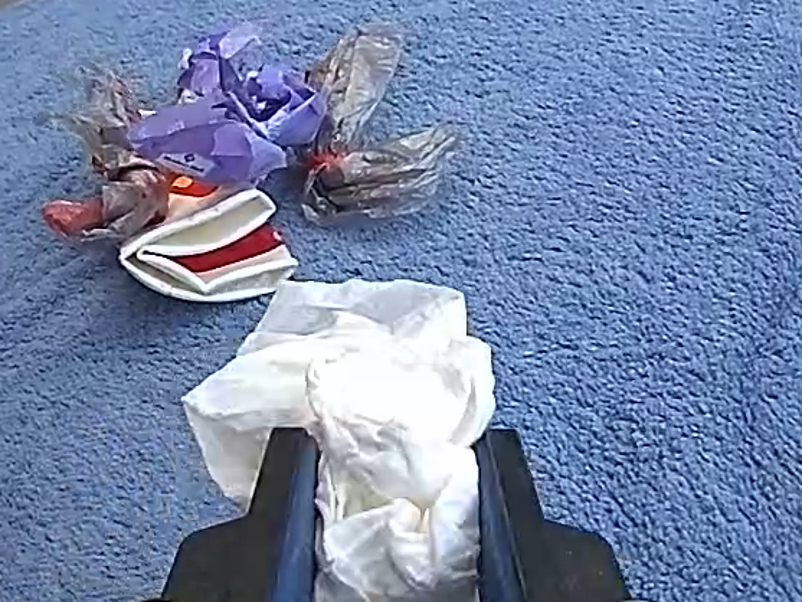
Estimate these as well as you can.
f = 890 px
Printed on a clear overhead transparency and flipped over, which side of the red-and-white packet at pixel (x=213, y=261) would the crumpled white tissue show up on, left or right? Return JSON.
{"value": "left"}
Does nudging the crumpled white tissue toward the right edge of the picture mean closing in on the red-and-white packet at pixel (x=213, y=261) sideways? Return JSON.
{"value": "no"}
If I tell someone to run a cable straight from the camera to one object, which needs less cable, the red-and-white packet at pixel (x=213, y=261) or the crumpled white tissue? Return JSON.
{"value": "the crumpled white tissue"}
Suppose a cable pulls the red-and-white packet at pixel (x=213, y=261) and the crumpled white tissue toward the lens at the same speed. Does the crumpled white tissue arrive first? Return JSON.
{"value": "yes"}
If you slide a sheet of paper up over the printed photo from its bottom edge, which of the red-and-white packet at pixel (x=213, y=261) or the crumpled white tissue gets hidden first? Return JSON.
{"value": "the crumpled white tissue"}
